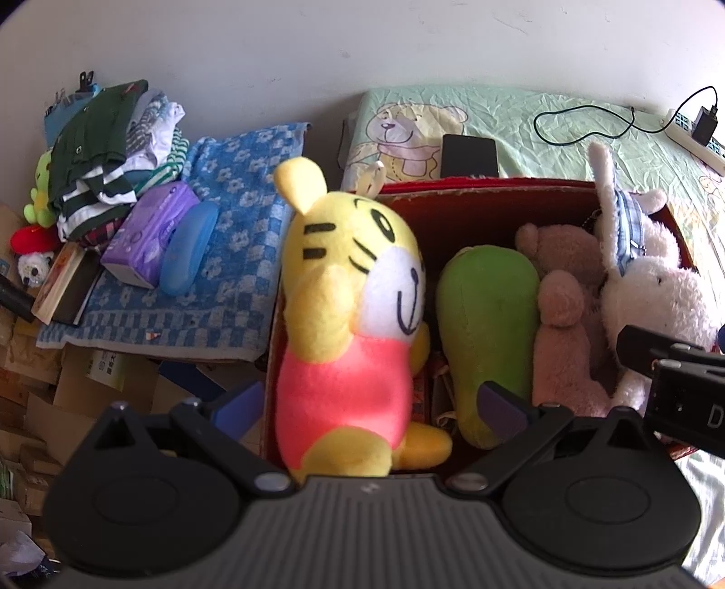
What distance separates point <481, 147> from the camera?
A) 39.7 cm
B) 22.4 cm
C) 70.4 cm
A) 39.7 cm
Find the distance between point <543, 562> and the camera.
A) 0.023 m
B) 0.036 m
B) 0.036 m
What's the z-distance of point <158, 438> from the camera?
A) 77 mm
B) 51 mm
A) 77 mm
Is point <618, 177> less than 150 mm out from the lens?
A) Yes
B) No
B) No
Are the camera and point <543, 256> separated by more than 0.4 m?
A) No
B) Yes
A) No
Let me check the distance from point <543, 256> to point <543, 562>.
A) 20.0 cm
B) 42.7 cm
A) 20.0 cm
